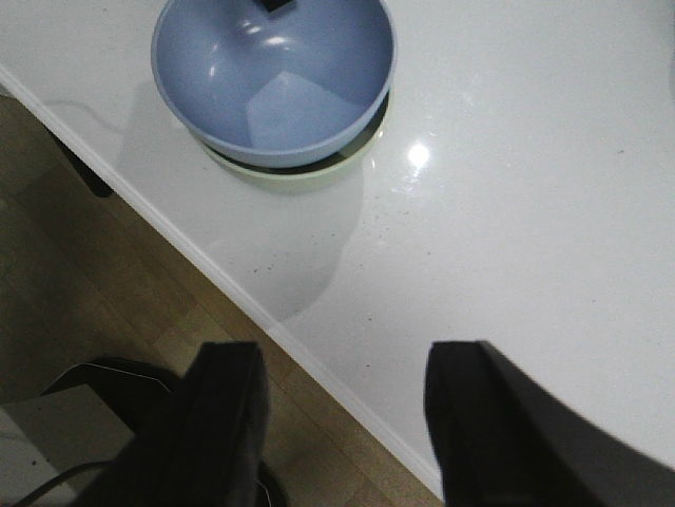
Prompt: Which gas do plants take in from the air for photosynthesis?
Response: Carbon dioxide

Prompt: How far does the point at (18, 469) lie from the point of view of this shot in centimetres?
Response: 62.2 centimetres

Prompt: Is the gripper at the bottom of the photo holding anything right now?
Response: No, nothing

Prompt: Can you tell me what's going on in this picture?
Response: Two dark gripper fingers are seen from above near the edge of a glossy white table, with bowls stacked on it and a brown floor below.

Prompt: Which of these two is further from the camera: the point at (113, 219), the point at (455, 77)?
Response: The point at (113, 219)

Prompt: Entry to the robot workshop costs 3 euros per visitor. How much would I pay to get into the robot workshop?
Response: Entry costs 3 euros per visitor.

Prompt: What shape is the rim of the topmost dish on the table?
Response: Round

